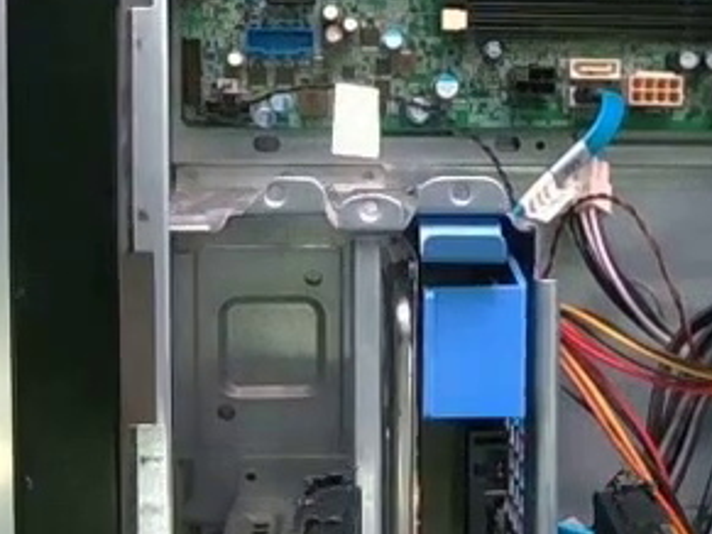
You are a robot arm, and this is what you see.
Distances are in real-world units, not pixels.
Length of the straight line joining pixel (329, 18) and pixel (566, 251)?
~11.6 cm.

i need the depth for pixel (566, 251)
~34.0 cm.

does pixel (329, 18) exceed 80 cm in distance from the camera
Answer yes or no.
No.

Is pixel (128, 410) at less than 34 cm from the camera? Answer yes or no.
Yes.

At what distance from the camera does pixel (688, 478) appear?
~35.5 cm.

